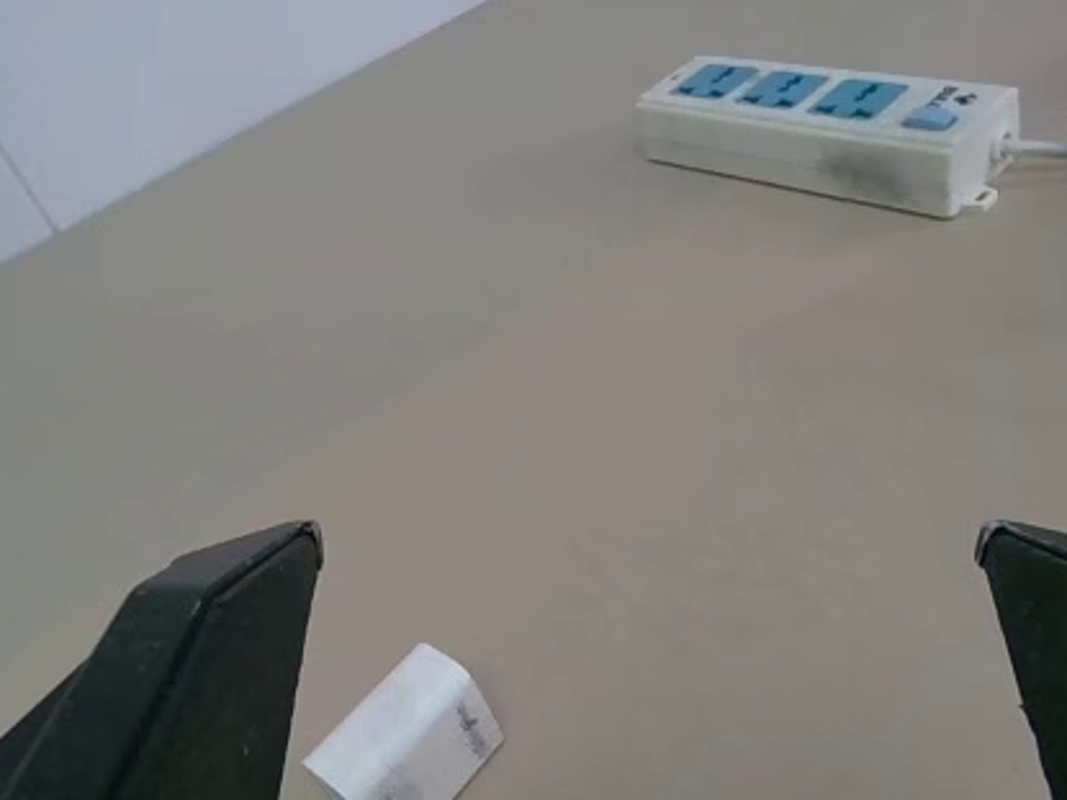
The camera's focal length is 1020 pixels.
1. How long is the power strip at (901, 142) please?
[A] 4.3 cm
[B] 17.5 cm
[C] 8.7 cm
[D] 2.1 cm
B
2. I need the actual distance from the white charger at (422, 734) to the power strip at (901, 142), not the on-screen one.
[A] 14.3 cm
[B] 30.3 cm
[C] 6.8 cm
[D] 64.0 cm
B
